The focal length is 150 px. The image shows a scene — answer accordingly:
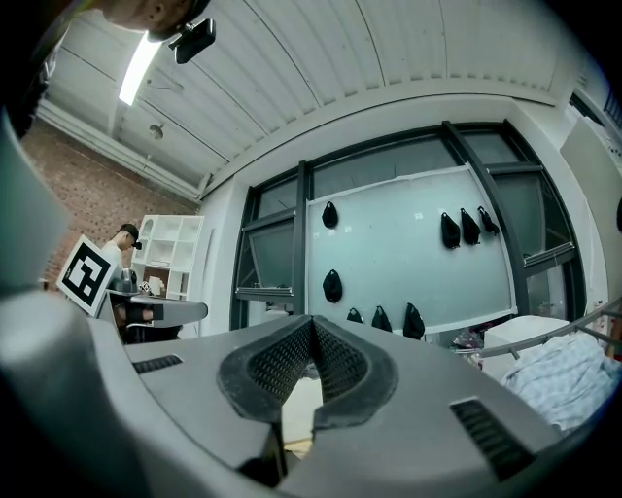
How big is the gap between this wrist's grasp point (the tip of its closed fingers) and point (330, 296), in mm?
1061

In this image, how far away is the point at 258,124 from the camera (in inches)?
55.99

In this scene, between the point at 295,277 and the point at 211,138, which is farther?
the point at 211,138

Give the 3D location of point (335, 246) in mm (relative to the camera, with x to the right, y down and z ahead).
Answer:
(216, 53, 1242)

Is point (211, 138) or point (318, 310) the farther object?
point (211, 138)

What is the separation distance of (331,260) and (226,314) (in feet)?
4.334

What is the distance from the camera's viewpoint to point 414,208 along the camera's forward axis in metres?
1.002

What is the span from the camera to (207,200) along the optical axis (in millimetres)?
2177

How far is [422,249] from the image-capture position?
2.952ft

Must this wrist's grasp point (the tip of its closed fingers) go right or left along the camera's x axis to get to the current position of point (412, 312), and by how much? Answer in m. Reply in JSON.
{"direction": "right", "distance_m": 0.673}

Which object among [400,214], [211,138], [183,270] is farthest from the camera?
[211,138]

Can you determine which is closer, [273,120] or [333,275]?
[333,275]

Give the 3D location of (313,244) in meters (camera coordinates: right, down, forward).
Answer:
(0.027, 0.039, 1.355)

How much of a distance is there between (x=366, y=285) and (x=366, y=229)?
1.469 feet

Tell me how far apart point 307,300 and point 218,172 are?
7.761ft

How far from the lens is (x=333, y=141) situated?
1.393m

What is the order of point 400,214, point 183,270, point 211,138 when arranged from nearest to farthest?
1. point 400,214
2. point 183,270
3. point 211,138

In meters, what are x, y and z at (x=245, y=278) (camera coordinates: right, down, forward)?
(-0.801, 0.471, 1.688)

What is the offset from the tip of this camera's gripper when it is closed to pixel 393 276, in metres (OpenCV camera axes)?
(0.596, 0.206, 0.844)

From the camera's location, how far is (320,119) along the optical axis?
1269 mm

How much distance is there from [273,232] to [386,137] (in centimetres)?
165.0

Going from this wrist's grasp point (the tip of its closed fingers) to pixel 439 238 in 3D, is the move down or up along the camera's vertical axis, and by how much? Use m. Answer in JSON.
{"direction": "up", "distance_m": 0.064}

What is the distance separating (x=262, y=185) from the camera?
2.025 m

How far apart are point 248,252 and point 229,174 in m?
1.196

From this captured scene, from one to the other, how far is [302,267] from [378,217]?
0.764 m

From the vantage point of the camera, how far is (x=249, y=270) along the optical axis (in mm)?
1764

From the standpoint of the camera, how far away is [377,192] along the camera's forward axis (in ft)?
3.913
